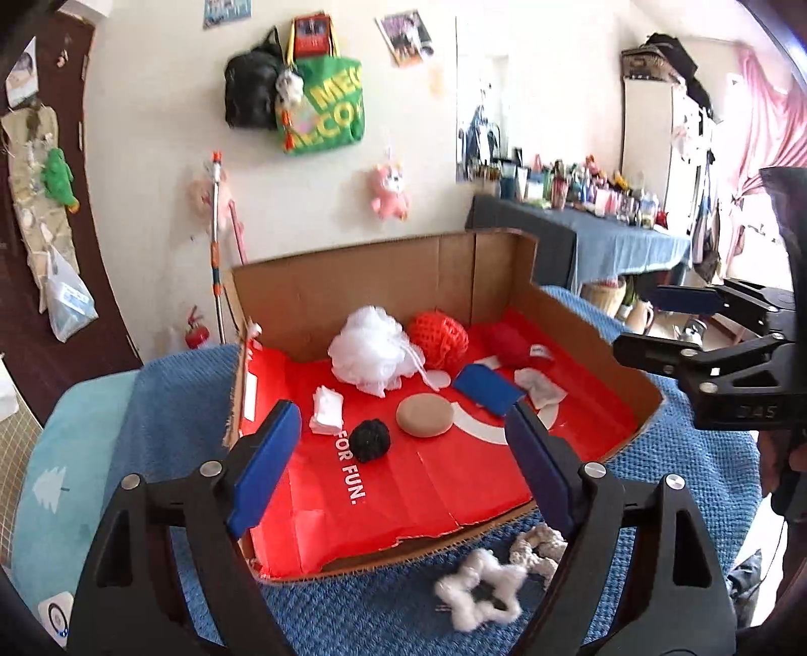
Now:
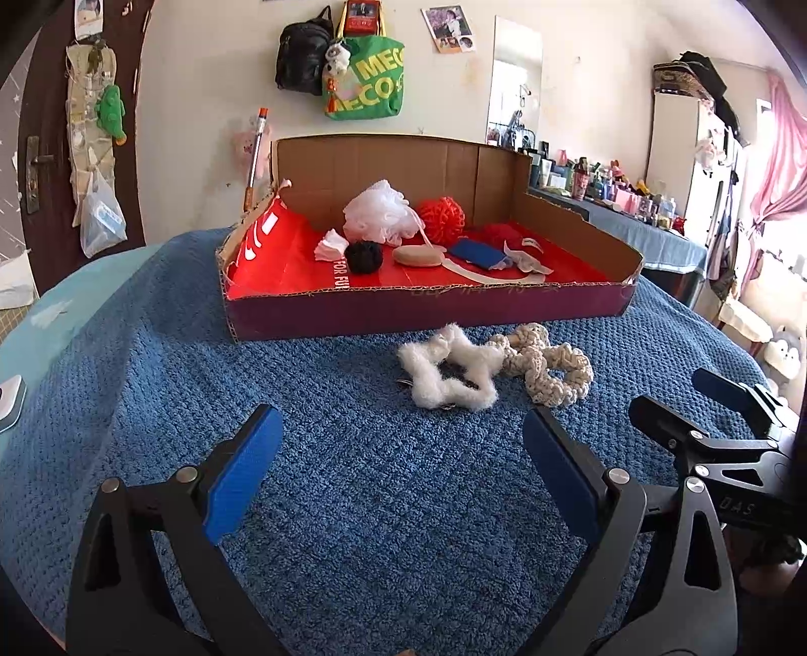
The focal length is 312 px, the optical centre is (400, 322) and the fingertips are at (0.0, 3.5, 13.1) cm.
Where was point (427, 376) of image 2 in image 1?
[463, 612]
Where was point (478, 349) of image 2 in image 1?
[504, 572]
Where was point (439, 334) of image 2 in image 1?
[469, 565]
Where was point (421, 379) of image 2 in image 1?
[459, 614]
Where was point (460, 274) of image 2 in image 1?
[472, 434]
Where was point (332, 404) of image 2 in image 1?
[389, 640]
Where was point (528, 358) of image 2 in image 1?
[548, 566]
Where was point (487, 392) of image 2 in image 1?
[513, 612]
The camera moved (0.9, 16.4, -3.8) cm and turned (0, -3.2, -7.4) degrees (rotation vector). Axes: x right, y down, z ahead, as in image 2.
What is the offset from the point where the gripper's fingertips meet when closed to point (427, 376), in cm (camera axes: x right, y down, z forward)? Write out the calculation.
Match in image 1: (463, 612)
Lens distortion: too large to triangulate
Estimated depth ≈ 17.1 cm
Right of the camera = (x - centre x) * depth / focal length = (427 - 400) * 17.1 / 312 = 1.5 cm
Down from the camera = (y - centre y) * depth / focal length = (376 - 322) * 17.1 / 312 = 3.0 cm
Offset = (right, down, depth) - fingertips = (1.5, 3.0, 17.1) - (0.0, 3.5, 13.1) = (1.5, -0.5, 4.0) cm
Between the fingers? no
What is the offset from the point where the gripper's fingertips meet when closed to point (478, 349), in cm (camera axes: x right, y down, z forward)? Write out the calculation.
Match in image 1: (504, 572)
Lens distortion: too large to triangulate
Estimated depth ≈ 18.8 cm
Right of the camera = (x - centre x) * depth / focal length = (478 - 400) * 18.8 / 312 = 4.7 cm
Down from the camera = (y - centre y) * depth / focal length = (349 - 322) * 18.8 / 312 = 1.6 cm
Offset = (right, down, depth) - fingertips = (4.7, 1.6, 18.8) - (0.0, 3.5, 13.1) = (4.7, -1.9, 5.7) cm
Between the fingers? no
